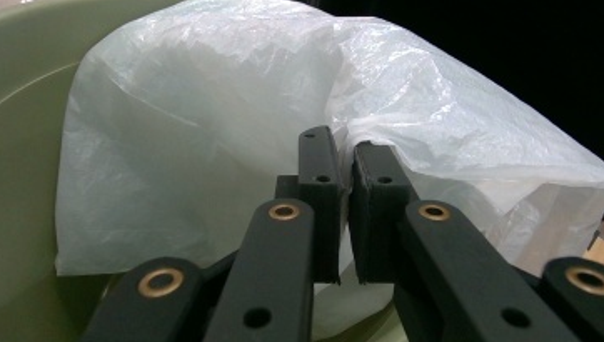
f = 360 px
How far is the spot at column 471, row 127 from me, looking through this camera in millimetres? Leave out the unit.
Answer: 121
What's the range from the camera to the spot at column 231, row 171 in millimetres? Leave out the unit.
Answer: 172
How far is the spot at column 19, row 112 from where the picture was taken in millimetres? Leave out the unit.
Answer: 172
